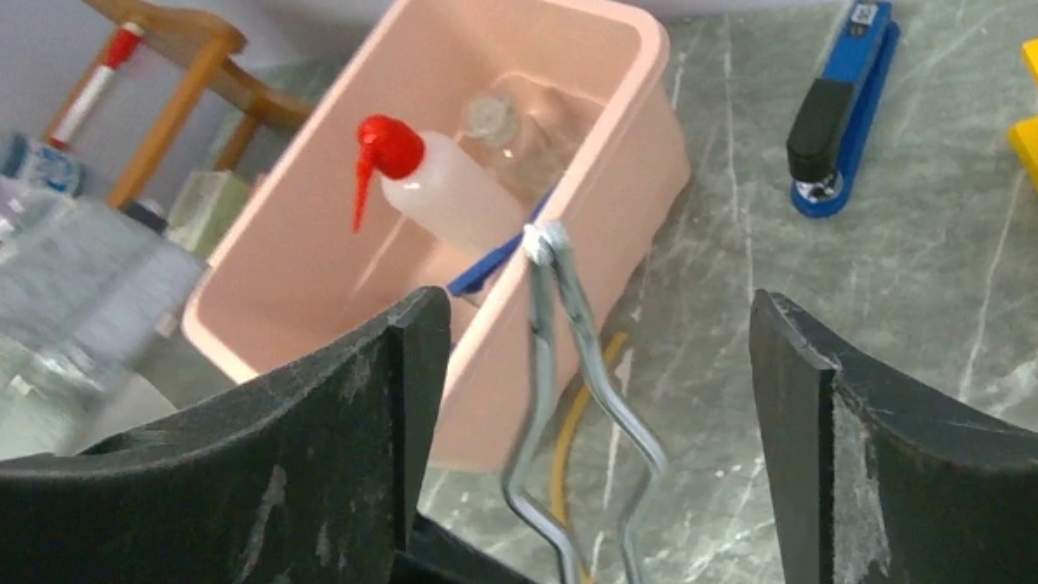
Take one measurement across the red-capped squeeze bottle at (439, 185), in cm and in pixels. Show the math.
True span ≈ 6.5 cm
Opposite edges: (430, 231), (449, 139)
Apparent span = √((449 − 430)² + (231 − 139)²) = 94 px
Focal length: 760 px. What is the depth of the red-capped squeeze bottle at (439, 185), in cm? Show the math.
Distance = focal length × true span / apparent span = 760 × 6.5 / 94 = 52.6 cm
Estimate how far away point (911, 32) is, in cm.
52.4
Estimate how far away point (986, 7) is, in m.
0.51
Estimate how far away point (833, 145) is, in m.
0.45
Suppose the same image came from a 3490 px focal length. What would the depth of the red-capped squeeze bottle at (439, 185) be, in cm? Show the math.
Distance = focal length × true span / apparent span = 3490 × 6.5 / 94 = 241.3 cm
